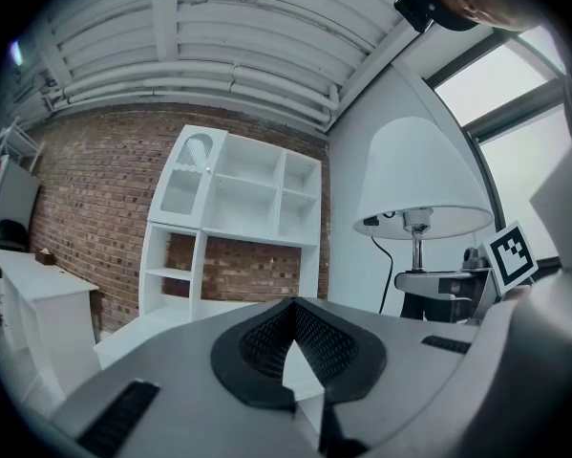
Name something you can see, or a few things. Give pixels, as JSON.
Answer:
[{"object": "lamp", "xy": [422, 180]}]

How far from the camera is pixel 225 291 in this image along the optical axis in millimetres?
922

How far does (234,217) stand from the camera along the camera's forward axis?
0.972m

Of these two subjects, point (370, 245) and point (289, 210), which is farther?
point (289, 210)

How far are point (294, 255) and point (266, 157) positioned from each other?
794 mm

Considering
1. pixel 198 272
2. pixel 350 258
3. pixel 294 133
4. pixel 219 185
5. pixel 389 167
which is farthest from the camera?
pixel 294 133

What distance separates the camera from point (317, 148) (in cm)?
146.2

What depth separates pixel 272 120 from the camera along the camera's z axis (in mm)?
1326

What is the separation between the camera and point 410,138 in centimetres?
13.9

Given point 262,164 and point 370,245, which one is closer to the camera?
point 370,245

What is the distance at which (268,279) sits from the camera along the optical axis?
103.9cm

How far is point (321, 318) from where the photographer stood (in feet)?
0.246

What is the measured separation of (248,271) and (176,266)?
0.513 metres

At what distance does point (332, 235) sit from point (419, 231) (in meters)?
1.120

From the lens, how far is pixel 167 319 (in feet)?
1.787

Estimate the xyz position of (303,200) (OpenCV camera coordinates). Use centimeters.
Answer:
(12.1, -20.3, 99.8)

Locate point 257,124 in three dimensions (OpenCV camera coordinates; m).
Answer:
(-0.291, -1.046, 1.252)

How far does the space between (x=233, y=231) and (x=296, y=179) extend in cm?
74.8
